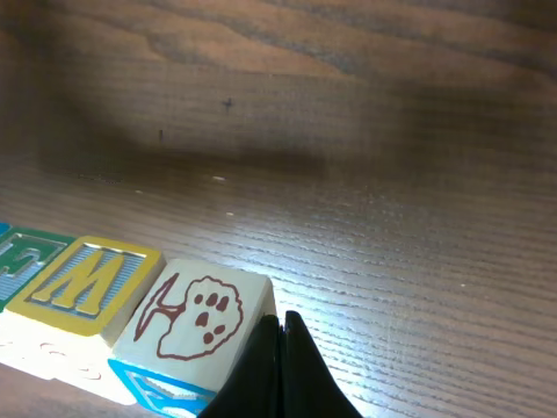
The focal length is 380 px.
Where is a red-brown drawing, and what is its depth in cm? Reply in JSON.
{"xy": [207, 318], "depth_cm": 9.0}
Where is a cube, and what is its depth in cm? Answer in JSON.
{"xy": [70, 309], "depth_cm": 9.2}
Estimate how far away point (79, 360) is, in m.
0.094
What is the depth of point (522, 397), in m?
0.152
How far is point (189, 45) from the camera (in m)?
0.178
